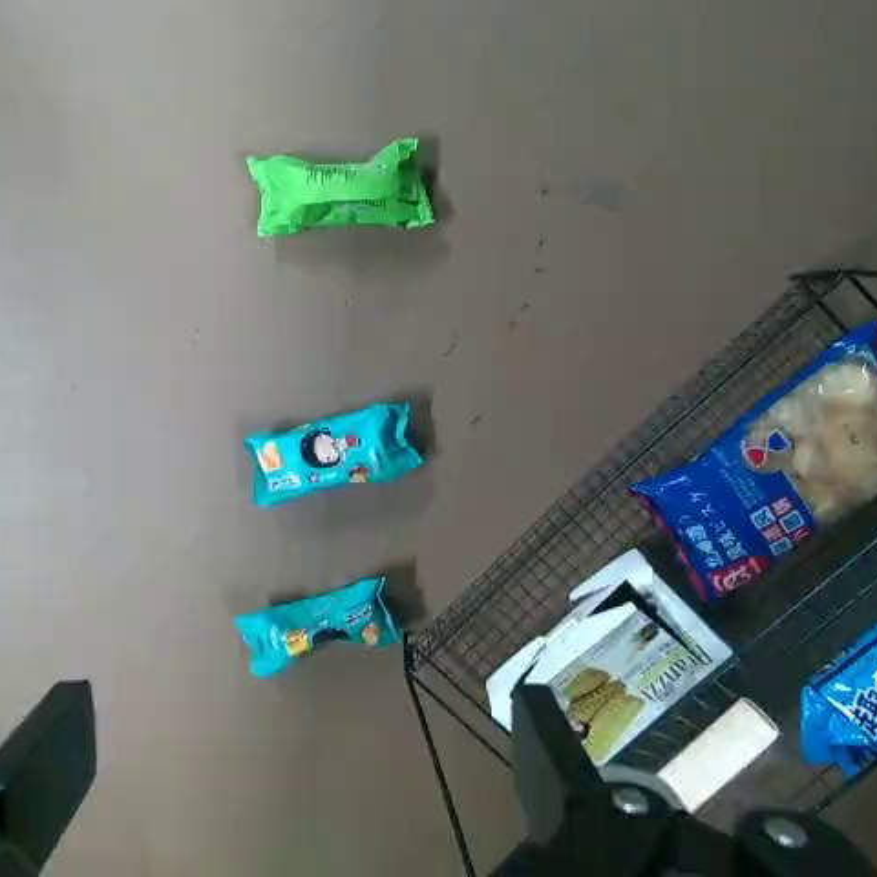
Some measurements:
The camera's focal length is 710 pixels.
Would tapping the teal chip packet at (x=285, y=631) from the left move it closer to the middle of the image? -> yes
Treated as a south-up map, would the green chips packet at (x=379, y=190) lie to the south of the teal chip packet at (x=285, y=631)? -> yes
Someone directly in front of the camera, looking back at it, wants to face the teal chip packet at (x=285, y=631). Should they turn left or right? -> right
